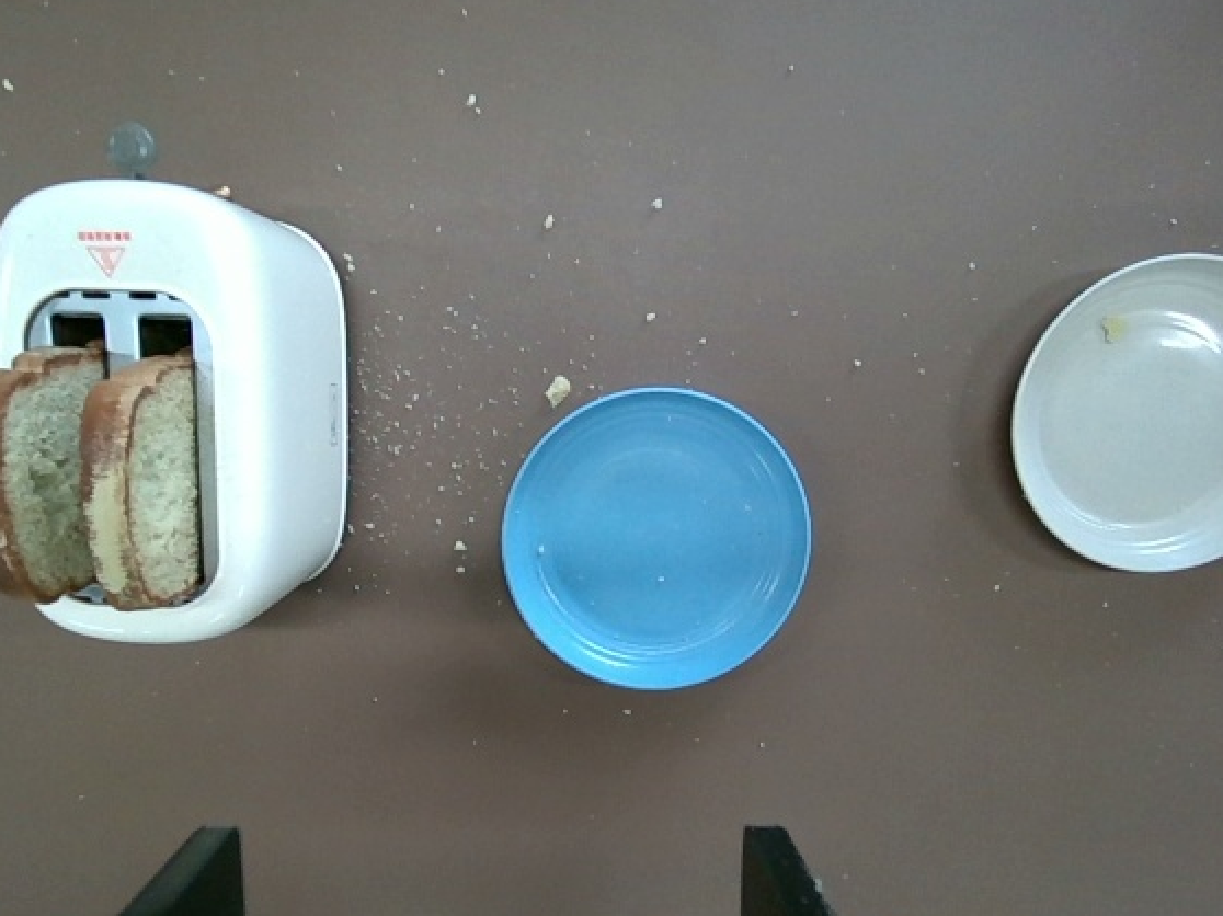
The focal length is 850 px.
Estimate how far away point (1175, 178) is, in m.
0.520
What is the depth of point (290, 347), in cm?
43.5
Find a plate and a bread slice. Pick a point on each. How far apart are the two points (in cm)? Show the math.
Plate: pixel (656, 520), depth ≈ 55.9 cm
Bread slice: pixel (23, 415), depth ≈ 34.3 cm
Gap across the image ≈ 28.8 cm
Depth gap = 55.9 - 34.3 = 21.6 cm
Total distance = sqrt(gap across the image^2 + depth gap^2) = sqrt(28.8^2 + 21.6^2) = 36.0 cm
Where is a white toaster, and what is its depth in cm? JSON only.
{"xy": [134, 264], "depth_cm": 38.3}
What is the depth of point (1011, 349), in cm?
54.0
